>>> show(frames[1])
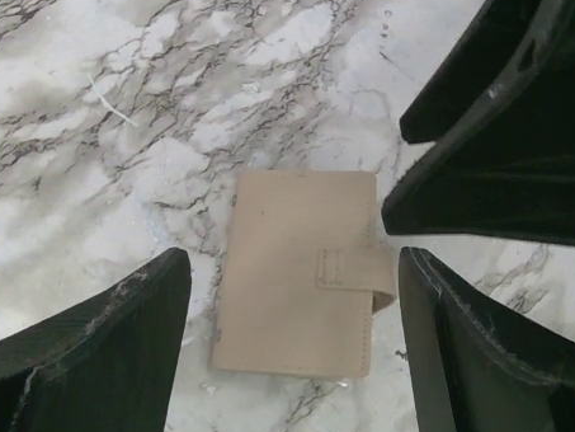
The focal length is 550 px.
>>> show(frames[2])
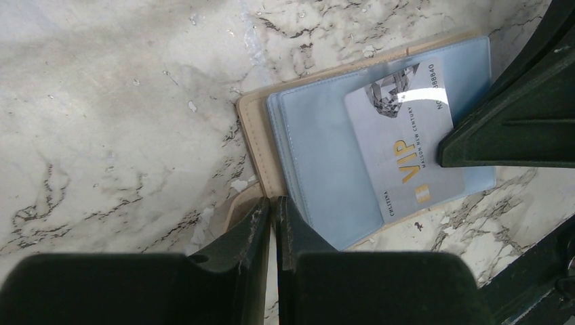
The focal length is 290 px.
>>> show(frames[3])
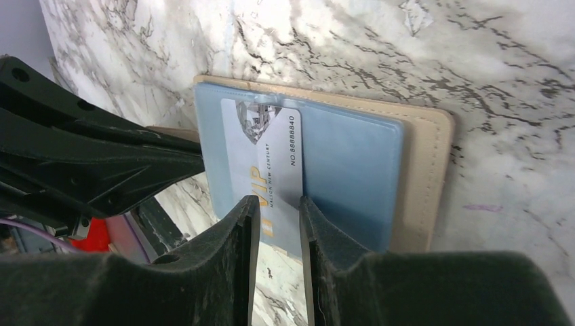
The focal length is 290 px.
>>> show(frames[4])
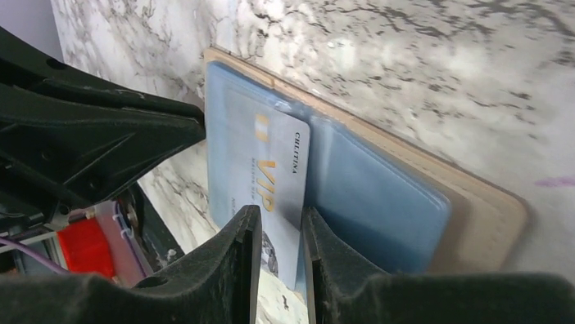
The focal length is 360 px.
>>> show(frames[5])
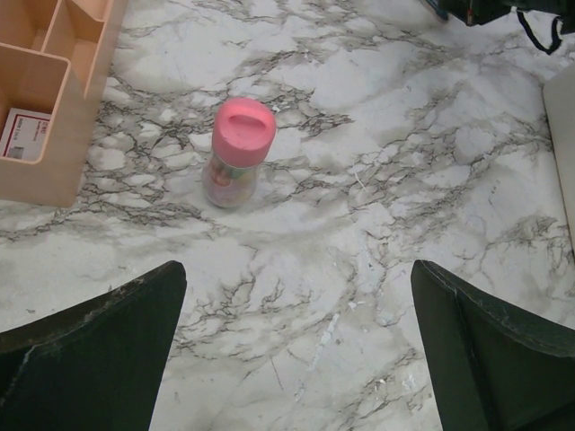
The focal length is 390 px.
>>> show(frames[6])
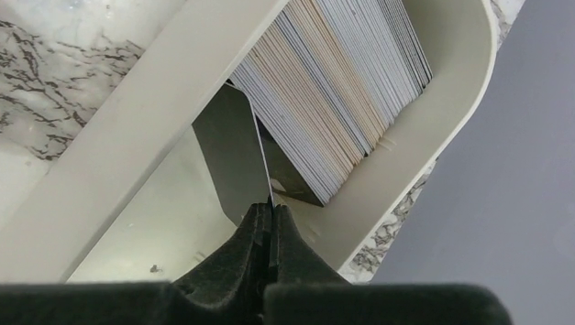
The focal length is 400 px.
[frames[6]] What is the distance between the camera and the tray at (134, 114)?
approx. 0.138 metres
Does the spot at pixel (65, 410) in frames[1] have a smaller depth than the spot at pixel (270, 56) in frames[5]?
yes
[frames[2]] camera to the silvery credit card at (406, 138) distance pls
approx. 0.165 metres
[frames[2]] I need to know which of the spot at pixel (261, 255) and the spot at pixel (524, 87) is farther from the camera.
the spot at pixel (524, 87)
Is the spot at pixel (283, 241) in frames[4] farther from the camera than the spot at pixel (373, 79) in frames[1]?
no
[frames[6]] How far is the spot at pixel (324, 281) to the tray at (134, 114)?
approx. 0.095 metres
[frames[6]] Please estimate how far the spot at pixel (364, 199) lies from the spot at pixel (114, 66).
approx. 0.122 metres
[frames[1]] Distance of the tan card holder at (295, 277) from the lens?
approx. 0.281 metres
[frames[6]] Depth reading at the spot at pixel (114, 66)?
approx. 0.167 metres
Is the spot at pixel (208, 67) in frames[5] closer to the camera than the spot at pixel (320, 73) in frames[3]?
no
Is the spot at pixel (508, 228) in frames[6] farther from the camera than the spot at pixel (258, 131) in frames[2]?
yes
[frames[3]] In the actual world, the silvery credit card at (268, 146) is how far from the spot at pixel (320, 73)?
approx. 0.045 metres
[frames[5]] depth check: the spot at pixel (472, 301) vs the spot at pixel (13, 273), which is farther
the spot at pixel (13, 273)
